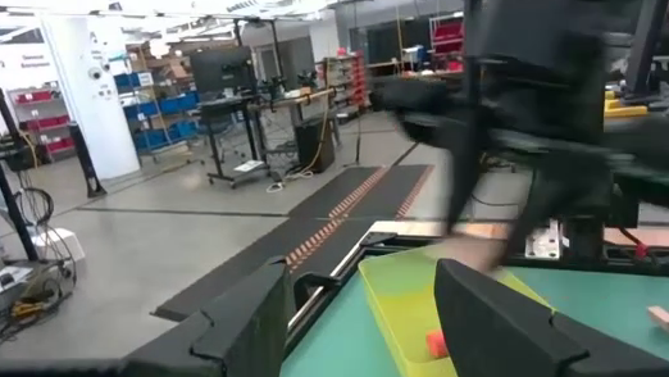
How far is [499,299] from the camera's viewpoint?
0.260ft

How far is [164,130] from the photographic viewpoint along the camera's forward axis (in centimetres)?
558.8

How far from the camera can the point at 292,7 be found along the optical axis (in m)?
5.731

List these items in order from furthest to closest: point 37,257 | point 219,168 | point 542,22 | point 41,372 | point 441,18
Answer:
point 441,18 → point 219,168 → point 37,257 → point 542,22 → point 41,372

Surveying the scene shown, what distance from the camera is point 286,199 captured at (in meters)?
4.119

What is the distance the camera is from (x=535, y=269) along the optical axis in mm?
659

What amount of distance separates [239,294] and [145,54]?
20.257 feet

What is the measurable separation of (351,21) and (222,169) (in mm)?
2687

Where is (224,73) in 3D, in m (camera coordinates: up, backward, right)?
(1.307, -4.754, -1.254)

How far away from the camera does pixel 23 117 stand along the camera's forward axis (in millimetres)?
4808

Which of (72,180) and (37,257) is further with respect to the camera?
(72,180)

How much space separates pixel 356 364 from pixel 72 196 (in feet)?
18.653

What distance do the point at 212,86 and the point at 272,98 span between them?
73.0 centimetres

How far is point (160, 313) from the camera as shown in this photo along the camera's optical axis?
2431 millimetres

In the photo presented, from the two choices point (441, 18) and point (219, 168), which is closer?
point (219, 168)

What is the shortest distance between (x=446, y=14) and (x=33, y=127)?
5.381m

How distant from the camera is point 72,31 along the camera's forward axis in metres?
4.727

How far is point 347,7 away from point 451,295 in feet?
20.223

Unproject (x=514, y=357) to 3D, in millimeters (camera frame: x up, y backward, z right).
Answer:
(-28, -69, 30)

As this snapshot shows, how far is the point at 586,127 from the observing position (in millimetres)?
227

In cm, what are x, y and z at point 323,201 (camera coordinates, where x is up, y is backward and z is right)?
(-12.8, -386.4, -10.3)

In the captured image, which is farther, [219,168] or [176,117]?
[176,117]

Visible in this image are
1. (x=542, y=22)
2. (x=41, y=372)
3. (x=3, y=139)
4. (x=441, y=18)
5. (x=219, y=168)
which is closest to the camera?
(x=41, y=372)
